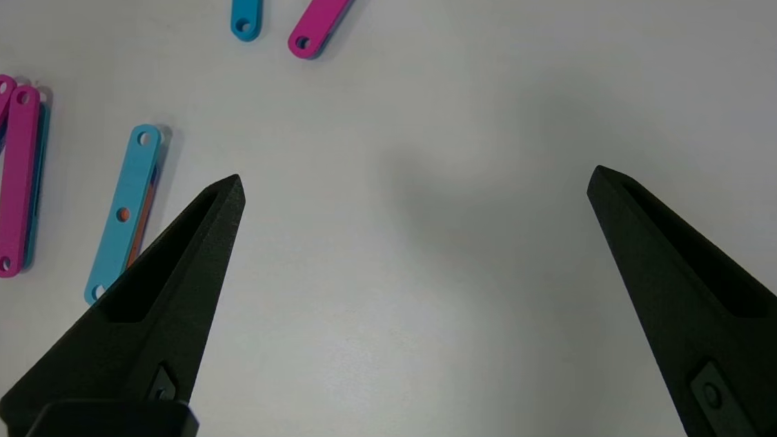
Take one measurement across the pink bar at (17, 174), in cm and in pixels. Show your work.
Actual size ≈ 12.9 cm
Edges: (6, 277), (27, 86)
Size in pixels = √((27 − 6)² + (277 − 86)²) = 192 px
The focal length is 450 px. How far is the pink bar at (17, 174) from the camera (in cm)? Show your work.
Depth = focal length × actual size ÷ size in pixels = 450 × 12.9 ÷ 192 = 30.2 cm
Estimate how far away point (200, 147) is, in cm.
29.3
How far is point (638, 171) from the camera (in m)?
0.254
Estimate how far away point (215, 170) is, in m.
0.289
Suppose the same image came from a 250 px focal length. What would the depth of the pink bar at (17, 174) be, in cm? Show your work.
Depth = focal length × actual size ÷ size in pixels = 250 × 12.9 ÷ 192 = 16.8 cm
